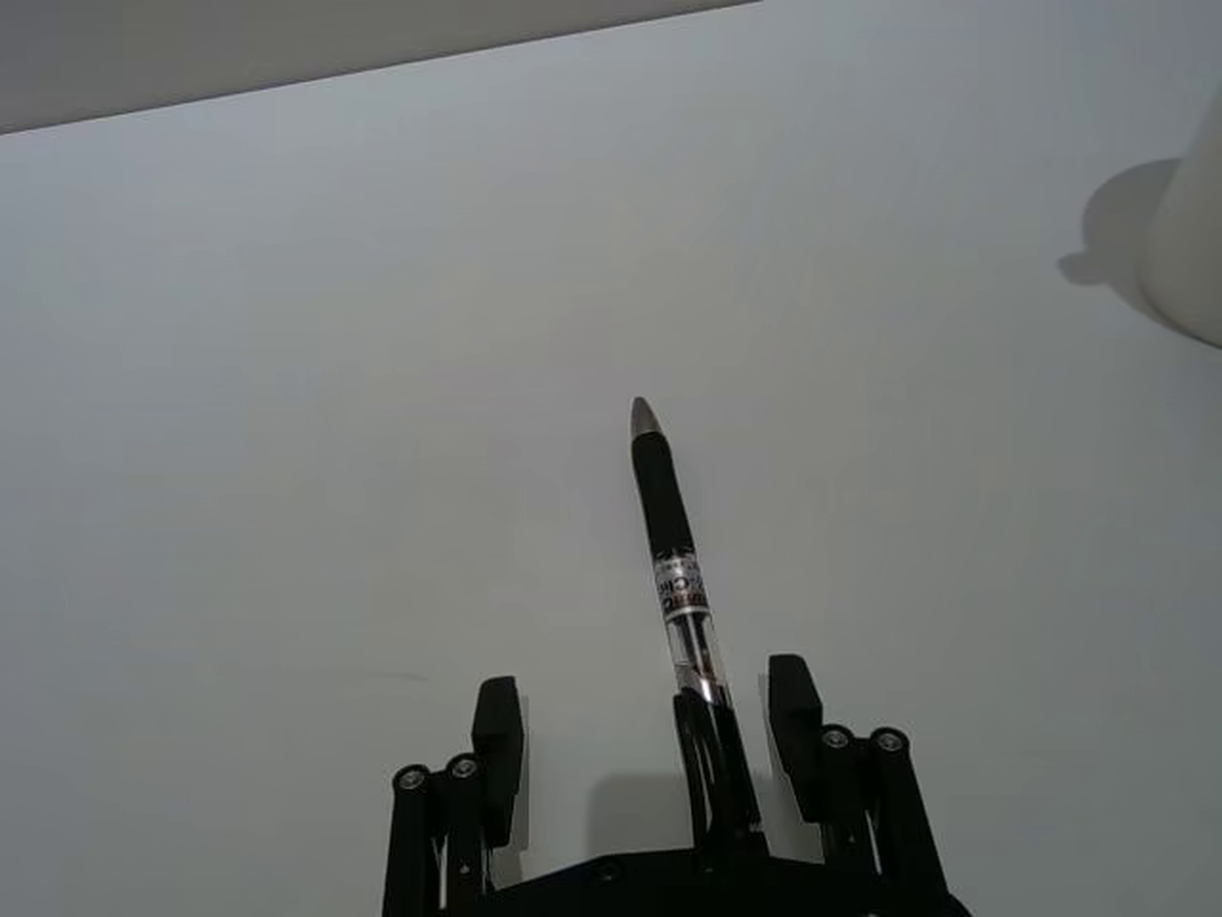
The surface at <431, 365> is 0.00 metres above the table.
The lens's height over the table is 0.19 metres.
